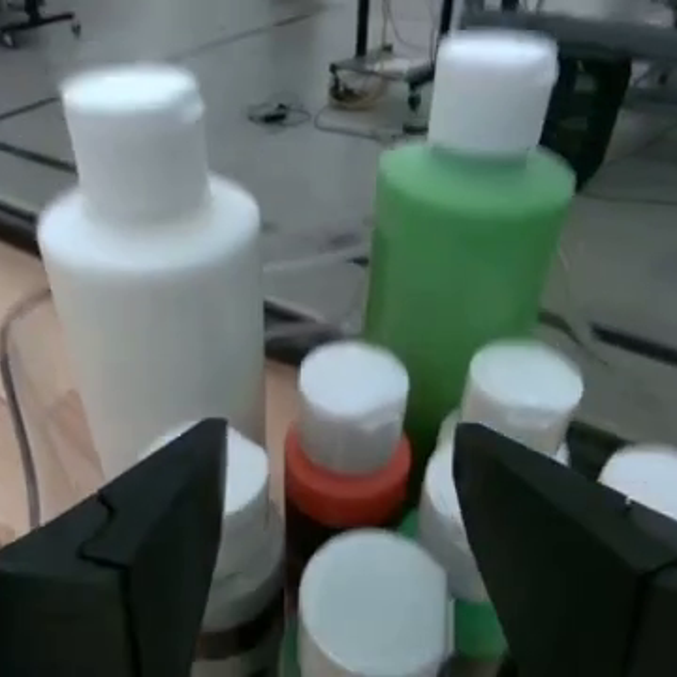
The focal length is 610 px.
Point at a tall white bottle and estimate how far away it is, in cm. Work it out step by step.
Location: (151, 283)
Opposite edges: (51, 284), (260, 236)
Size in the image = √((260 - 51)² + (284 - 236)²) = 214 px
Actual size ≈ 4.5 cm
Distance = focal length × actual size / size in the image = 610 × 4.5 / 214 = 12.8 cm
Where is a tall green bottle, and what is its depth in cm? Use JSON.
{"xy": [465, 245], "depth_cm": 14.6}
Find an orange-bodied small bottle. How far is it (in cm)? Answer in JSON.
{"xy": [346, 452], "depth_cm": 14.8}
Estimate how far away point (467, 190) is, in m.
0.144
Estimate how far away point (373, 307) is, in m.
0.178
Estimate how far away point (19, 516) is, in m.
0.239
